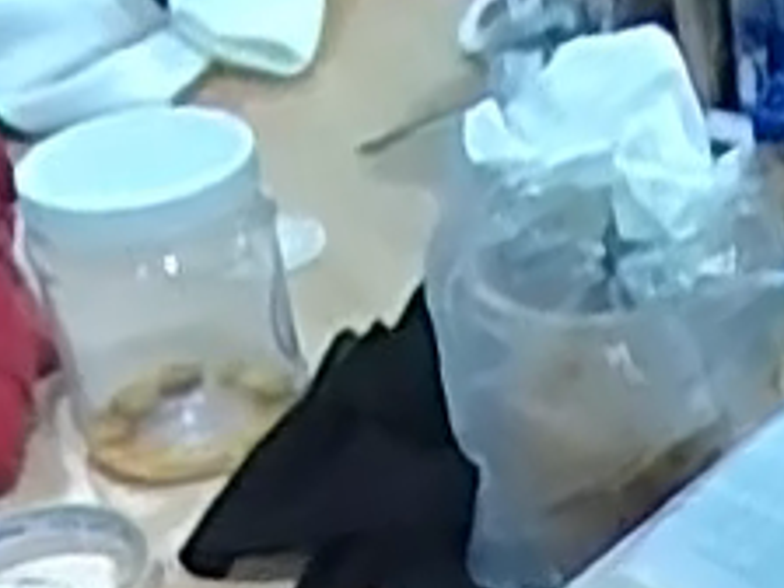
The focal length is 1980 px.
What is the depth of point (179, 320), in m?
0.748
